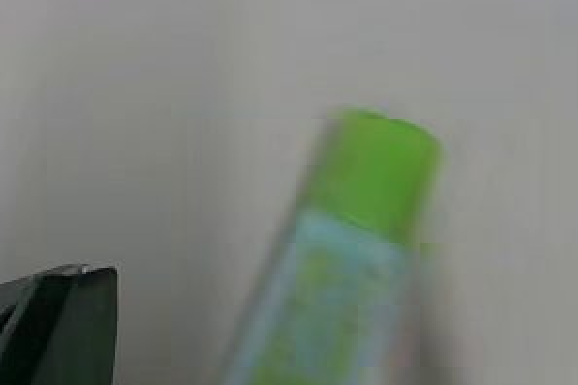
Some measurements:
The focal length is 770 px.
Question: Tell me the width of the cap @ (376, 168) in the real world. Report lengths in centimetres. Format: JSON
Answer: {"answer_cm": 2.8}

Question: Compute the depth of the cap @ (376, 168) in camera coordinates. Report lengths in centimetres. Format: JSON
Answer: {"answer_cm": 18.2}

